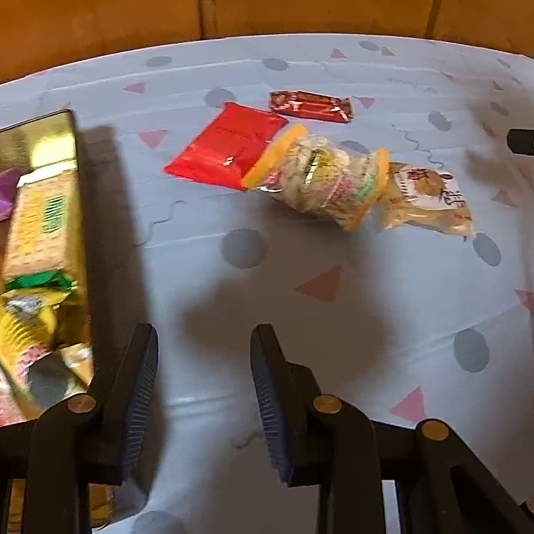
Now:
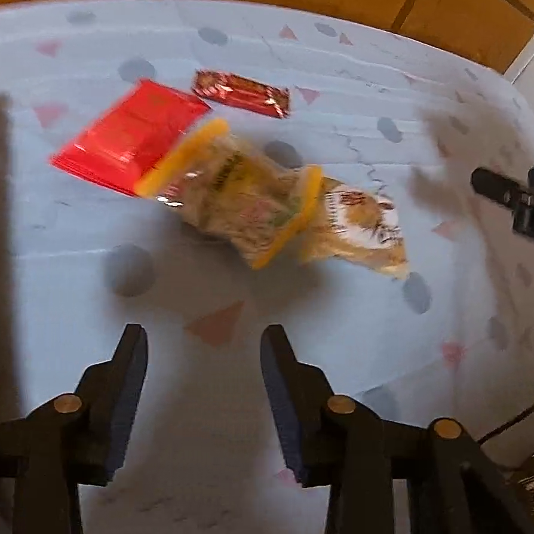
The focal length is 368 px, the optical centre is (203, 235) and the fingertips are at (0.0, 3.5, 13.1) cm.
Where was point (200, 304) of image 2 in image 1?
[305, 269]
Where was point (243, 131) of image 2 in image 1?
[318, 134]
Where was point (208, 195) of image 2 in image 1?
[301, 181]
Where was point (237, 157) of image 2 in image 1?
[320, 150]
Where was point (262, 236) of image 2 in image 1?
[350, 206]
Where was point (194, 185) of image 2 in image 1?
[289, 175]
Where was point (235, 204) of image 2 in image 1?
[324, 185]
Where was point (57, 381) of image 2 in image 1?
[187, 343]
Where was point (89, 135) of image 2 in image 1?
[192, 148]
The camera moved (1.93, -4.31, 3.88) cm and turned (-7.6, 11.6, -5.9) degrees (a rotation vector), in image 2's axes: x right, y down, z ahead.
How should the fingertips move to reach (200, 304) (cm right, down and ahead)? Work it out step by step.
Match in image 1: (305, 269)
Lens distortion: small
With the camera's turn undone = (305, 269) rotated by (7.6, -11.6, 5.9) degrees = (226, 226)
Shift in y = 226 - 304 = -78 px
Pixels from centre = 226 - 235 = -9 px
Depth = (focal length * move down - pixels from centre * move ahead) / shift = (368 * (-4.31) - (-9) * 3.88) / (-78) = (-1586.08 - (-34.92)) / (-78) = -1551.16 / (-78) = 19.9 cm
Right of the camera = (x - centre x) * depth / focal length = (200 - 203) * 19.9 / 368 = -0.2 cm
Down from the camera = (y - centre y) * depth / focal length = (304 - 235) * 19.9 / 368 = 3.7 cm
From the fingertips = (right, down, depth) - fingertips = (-0.2, 3.7, 19.9) - (0.0, 3.5, 13.1) = (-0.2, 0.2, 6.8) cm
Is that point where the fingertips would close? no
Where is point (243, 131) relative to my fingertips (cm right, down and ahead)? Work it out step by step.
Match in image 1: (318, 134)
Lens distortion: small
With the camera's turn undone = (318, 134) rotated by (7.6, -11.6, 5.9) degrees = (255, 94)
Shift in y = 94 - 131 = -37 px
Pixels from centre = 94 - 235 = -141 px
Depth = (focal length * move down - pixels from centre * move ahead) / shift = (368 * (-4.31) - (-141) * 3.88) / (-37) = (-1586.08 - (-547.08)) / (-37) = -1039 / (-37) = 28.1 cm
Right of the camera: about 3.1 cm
Down from the camera: about -8.2 cm
From the fingertips = (right, down, depth) - fingertips = (3.1, -8.2, 28.1) - (0.0, 3.5, 13.1) = (3.1, -11.7, 15.0) cm
Is that point where the fingertips would close? no
